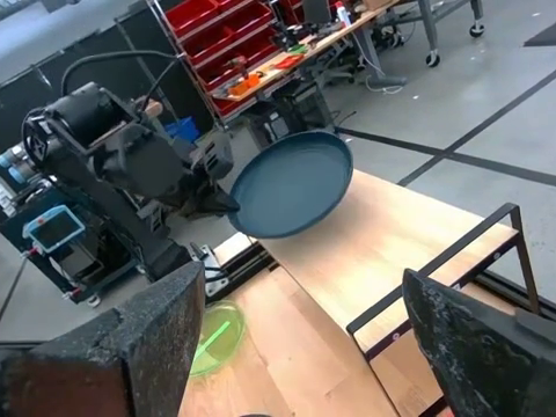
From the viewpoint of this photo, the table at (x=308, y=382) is 50.8 cm away.
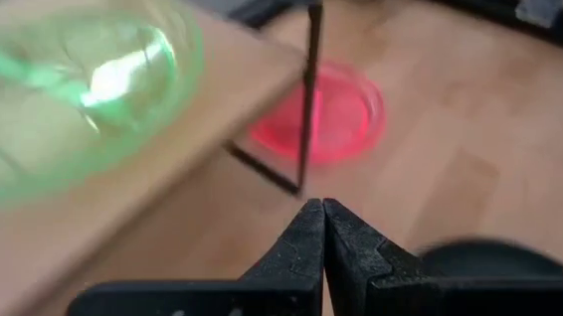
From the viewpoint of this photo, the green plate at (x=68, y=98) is 15.8 cm away.
